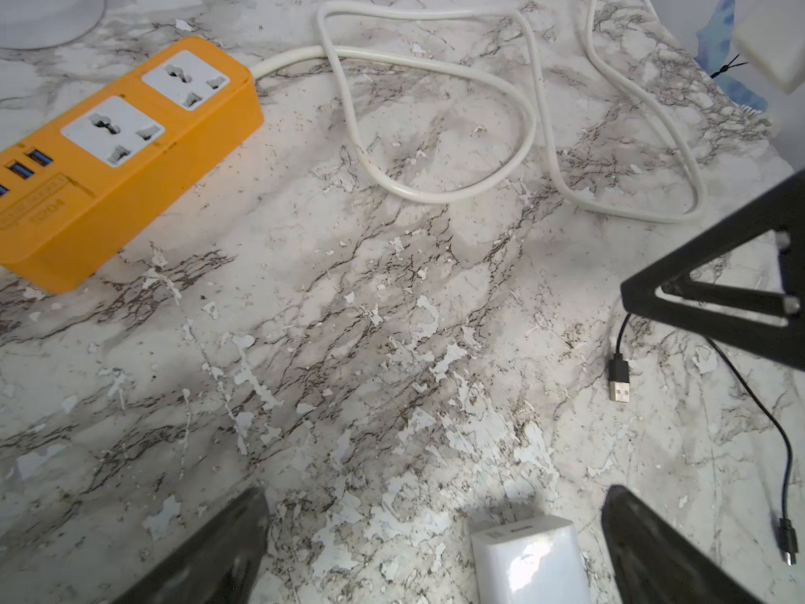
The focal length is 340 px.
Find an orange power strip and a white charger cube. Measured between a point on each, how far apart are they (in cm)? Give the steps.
Orange power strip: pixel (54, 204), depth ≈ 15.9 cm
White charger cube: pixel (527, 554), depth ≈ 16.2 cm
Gap in the image plane ≈ 27.3 cm
Depth gap = 16.2 - 15.9 = 0.3 cm
Straight-line distance = √(gap in the image plane² + depth gap²) = √(27.3² + 0.3²) = 27.3 cm
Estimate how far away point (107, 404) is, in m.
0.163
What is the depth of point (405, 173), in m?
0.252
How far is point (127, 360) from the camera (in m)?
0.171
